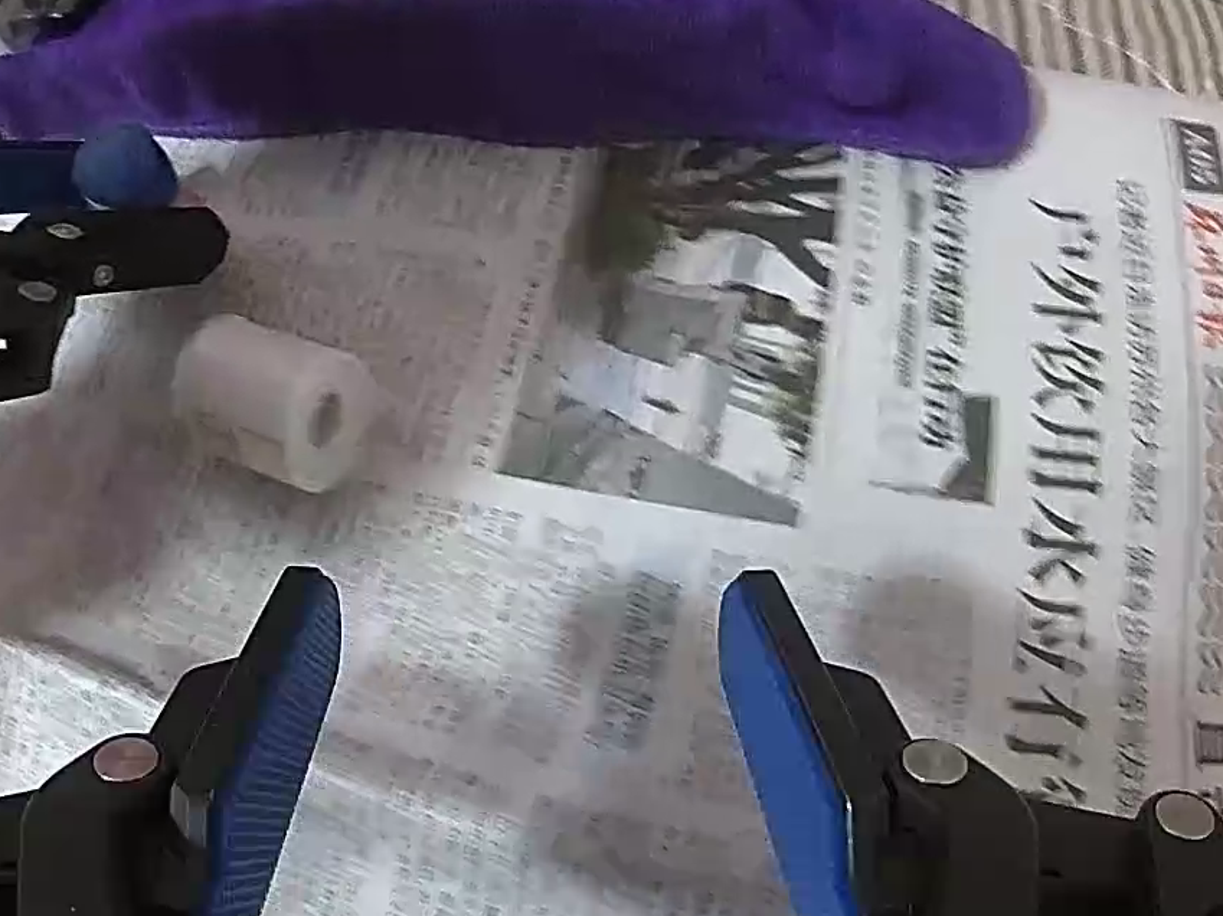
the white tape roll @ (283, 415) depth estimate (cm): 16
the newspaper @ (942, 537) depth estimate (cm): 15
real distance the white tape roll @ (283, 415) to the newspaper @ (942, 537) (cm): 12
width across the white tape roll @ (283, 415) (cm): 3
